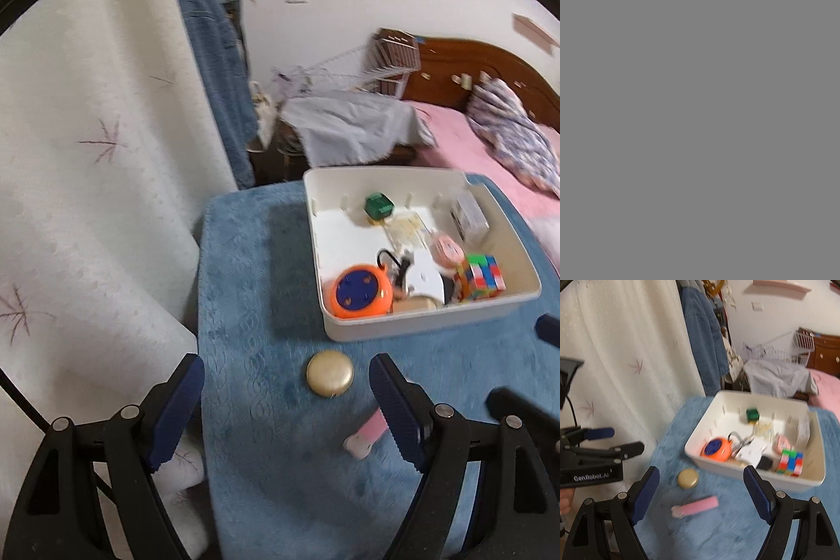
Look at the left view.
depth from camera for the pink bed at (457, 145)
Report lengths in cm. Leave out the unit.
73.3
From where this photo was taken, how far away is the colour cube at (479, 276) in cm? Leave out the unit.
27.4
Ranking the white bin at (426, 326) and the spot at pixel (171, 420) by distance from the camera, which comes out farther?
white bin at (426, 326)
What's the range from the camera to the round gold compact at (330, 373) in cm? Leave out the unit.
27.8
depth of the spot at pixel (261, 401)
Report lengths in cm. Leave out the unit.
28.3
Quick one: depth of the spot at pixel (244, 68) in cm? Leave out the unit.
52.5
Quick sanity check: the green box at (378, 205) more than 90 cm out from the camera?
no
